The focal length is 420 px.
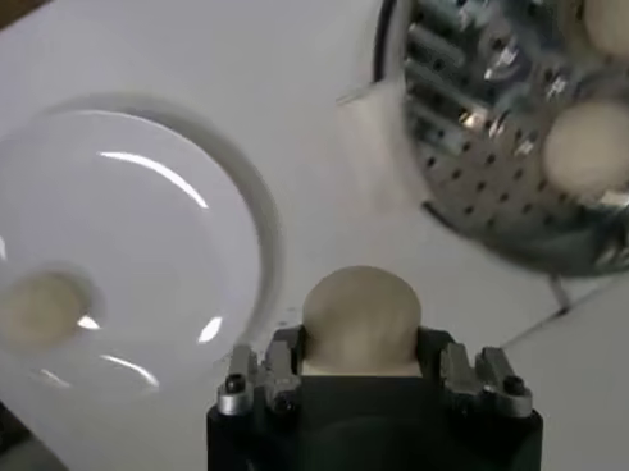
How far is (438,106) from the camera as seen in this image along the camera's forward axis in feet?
1.075

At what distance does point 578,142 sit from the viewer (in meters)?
0.318

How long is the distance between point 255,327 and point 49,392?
10.20 inches

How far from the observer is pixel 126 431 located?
54.4cm

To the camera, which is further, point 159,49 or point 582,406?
point 582,406

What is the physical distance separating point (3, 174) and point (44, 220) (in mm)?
59

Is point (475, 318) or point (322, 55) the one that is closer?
point (322, 55)

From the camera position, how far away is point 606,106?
1.064ft

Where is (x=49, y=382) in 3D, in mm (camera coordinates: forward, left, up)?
(517, 316, -175)

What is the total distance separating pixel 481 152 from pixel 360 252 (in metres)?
0.206

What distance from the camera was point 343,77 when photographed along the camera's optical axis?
1.485ft

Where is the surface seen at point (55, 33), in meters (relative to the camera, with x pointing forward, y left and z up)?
(0.424, 0.252, 0.197)

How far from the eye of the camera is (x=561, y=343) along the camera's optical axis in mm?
549

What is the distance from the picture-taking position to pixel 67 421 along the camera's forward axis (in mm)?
534

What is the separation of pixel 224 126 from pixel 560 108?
1.064ft

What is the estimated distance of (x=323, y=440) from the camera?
5.14 inches

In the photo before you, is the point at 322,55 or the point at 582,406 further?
the point at 582,406

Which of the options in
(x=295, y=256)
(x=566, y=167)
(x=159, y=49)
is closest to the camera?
(x=566, y=167)

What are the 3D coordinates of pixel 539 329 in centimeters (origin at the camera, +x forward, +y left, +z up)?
(54.8, -30.6, -12.8)

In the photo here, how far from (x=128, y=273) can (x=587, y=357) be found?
61.3 centimetres

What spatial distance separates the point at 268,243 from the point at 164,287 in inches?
5.14

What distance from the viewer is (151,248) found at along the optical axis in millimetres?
485

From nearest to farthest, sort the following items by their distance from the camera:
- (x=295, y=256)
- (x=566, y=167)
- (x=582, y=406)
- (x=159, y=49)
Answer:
1. (x=566, y=167)
2. (x=159, y=49)
3. (x=295, y=256)
4. (x=582, y=406)
